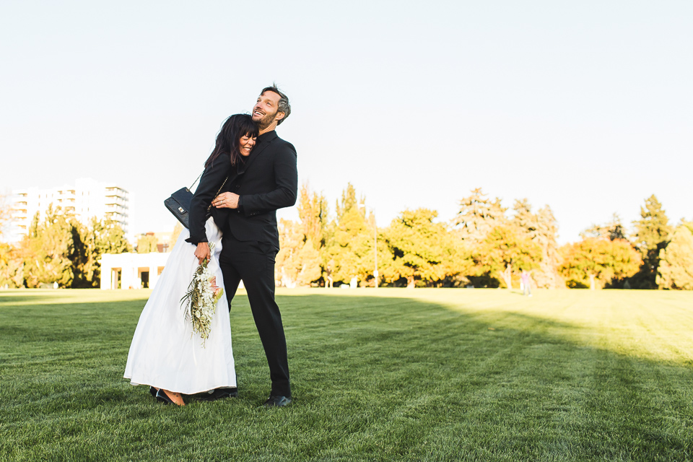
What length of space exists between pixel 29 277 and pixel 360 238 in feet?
97.7

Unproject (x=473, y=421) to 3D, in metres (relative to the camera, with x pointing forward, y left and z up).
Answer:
(2.83, -0.72, -1.07)

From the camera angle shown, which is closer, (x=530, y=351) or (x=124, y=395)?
(x=124, y=395)

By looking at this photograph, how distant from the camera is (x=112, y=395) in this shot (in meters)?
3.27

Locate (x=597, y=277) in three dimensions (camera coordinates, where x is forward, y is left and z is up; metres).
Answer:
(54.69, -27.27, -5.06)

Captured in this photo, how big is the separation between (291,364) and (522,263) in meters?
45.9

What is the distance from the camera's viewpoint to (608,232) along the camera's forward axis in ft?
234

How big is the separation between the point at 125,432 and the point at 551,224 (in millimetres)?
73590

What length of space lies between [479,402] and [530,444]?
3.05 feet

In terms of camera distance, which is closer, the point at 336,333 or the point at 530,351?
the point at 530,351

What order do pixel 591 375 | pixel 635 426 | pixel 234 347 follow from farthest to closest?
pixel 234 347
pixel 591 375
pixel 635 426

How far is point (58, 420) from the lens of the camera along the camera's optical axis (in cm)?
259

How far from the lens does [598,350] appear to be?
6.69m

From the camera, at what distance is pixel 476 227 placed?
6750 centimetres

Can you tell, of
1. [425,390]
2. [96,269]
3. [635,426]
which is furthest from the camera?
[96,269]

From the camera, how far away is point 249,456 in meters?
2.12

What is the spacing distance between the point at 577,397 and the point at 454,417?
1.26m

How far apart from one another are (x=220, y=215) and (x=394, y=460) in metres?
1.85

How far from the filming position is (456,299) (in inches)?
837

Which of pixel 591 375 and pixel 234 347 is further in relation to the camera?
pixel 234 347

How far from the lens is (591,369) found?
5.01 m

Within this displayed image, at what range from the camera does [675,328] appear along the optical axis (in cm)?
1076

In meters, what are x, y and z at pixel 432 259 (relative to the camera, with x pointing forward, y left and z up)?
(46.09, -7.90, -2.61)
